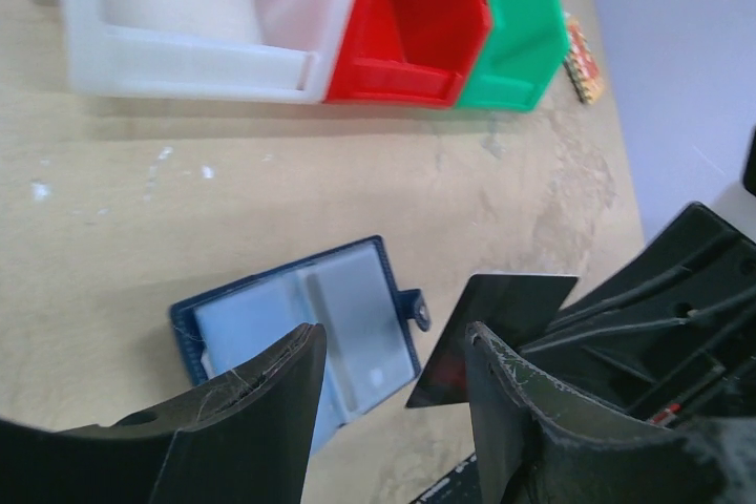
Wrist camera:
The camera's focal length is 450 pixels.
the white plastic bin at (223, 49) depth along approach from the fingertips	127 mm
the white plastic bin at (223, 49) L/R of the gripper	left
